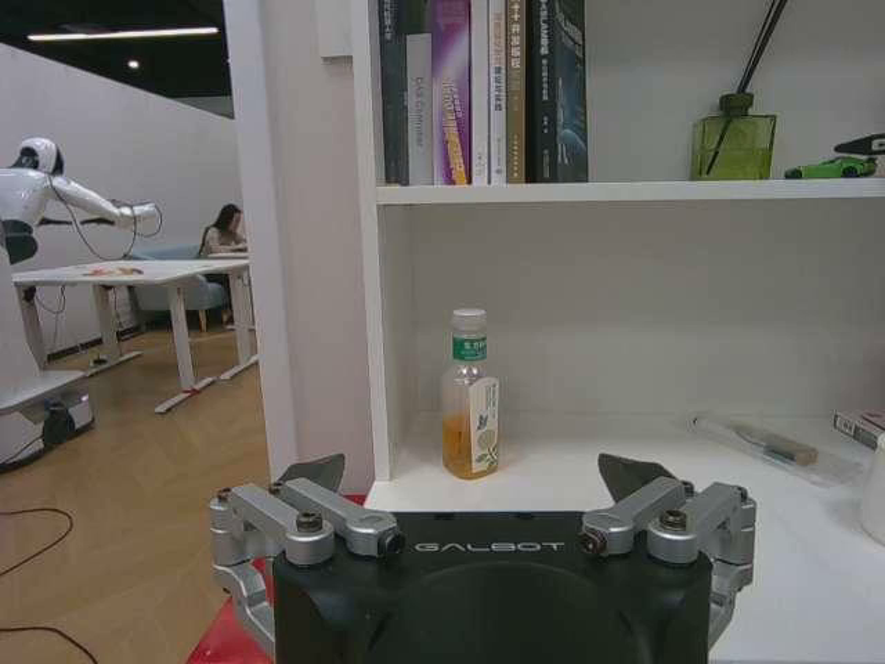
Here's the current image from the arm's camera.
the bottle at (x=468, y=393)_width (centimeters): 6.8
